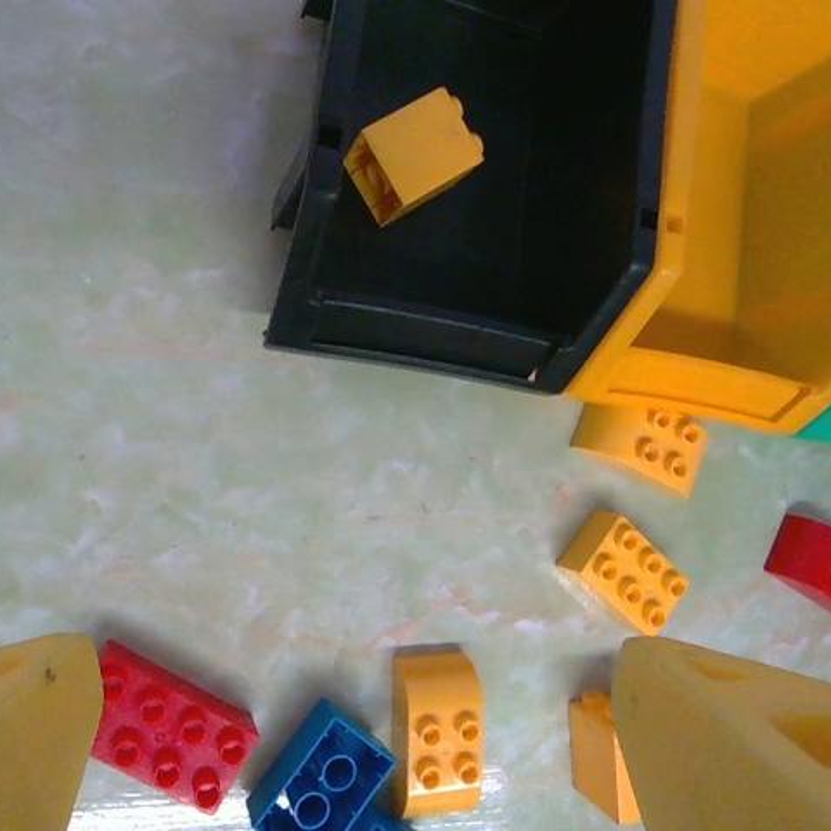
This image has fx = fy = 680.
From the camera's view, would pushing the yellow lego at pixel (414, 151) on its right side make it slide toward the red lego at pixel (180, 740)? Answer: yes
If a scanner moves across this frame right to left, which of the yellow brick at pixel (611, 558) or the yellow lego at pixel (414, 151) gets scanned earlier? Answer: the yellow brick
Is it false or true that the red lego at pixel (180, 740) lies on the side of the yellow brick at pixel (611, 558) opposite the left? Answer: false
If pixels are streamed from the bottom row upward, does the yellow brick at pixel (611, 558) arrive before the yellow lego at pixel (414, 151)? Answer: yes
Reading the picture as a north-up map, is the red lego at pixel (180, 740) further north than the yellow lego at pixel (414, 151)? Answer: no
